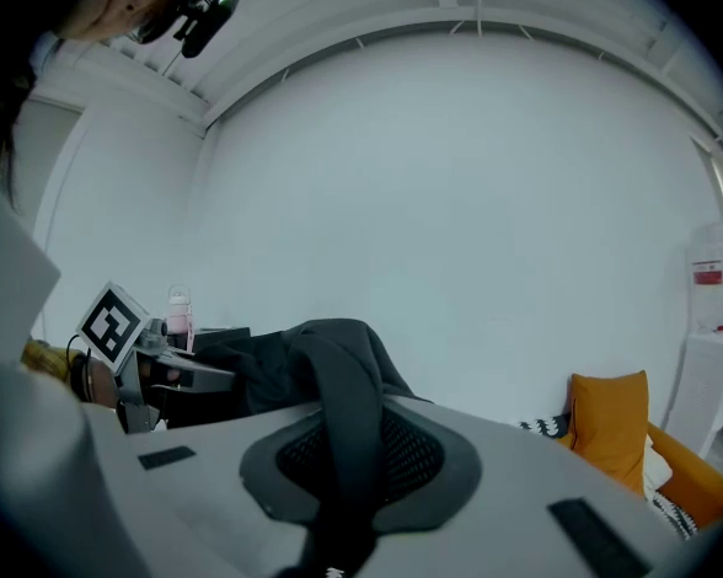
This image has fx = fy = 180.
Checking the spot at (296,148) against the spot at (535,346), the farther from the camera turns out to be the spot at (296,148).
Checking the spot at (389,187) against the spot at (458,392), the farther from the camera turns out to be the spot at (389,187).
In this image, the depth of the spot at (421,151) is roughly 554 mm.
The range from the camera to the spot at (417,186) is 557 mm.
The real-world distance between the spot at (458,392) and the spot at (421,151) is approximately 812 mm.
Measured from the camera, the spot at (515,154) is 438 mm away.
